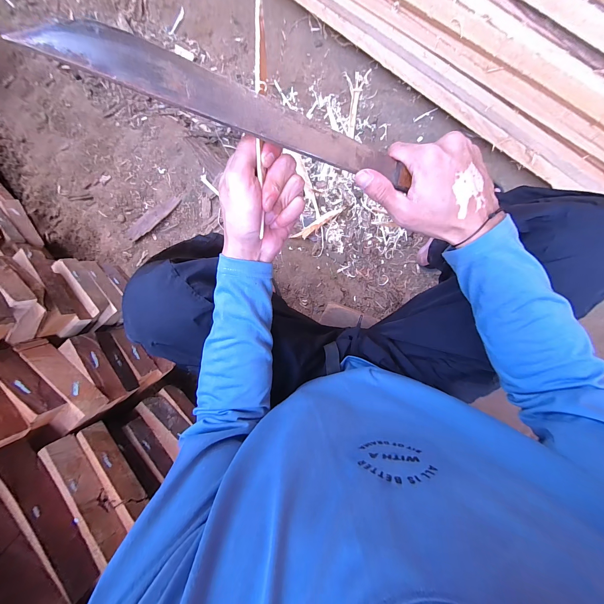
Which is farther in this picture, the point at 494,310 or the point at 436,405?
the point at 436,405

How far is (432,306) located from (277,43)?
2.785 feet

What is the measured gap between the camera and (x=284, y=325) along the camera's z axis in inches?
16.07

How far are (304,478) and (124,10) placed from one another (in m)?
1.38

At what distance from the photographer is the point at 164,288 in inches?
12.16

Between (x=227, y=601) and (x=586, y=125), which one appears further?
(x=586, y=125)

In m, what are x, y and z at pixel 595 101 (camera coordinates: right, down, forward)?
(0.491, -0.336, 0.452)

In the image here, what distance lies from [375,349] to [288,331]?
0.539ft

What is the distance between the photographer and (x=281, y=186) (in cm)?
26.2

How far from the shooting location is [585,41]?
0.43 metres

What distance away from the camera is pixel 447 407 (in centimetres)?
34.9

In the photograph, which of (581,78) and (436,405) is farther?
(581,78)

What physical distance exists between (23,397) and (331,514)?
16.69 inches

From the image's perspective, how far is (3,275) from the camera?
371 mm

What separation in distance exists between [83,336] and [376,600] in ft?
1.68

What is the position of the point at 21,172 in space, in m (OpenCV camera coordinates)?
(-0.876, -0.404, 0.843)

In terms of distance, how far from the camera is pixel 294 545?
0.17 metres

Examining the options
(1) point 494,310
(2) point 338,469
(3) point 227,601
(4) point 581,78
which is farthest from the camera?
(4) point 581,78

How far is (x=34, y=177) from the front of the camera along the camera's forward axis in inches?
33.31

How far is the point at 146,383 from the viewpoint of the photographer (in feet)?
1.77

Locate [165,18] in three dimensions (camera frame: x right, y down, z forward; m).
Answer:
(-0.431, -0.892, 0.851)

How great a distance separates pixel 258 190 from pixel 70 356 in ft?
1.37

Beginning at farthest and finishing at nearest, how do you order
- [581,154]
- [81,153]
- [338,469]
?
[81,153]
[581,154]
[338,469]
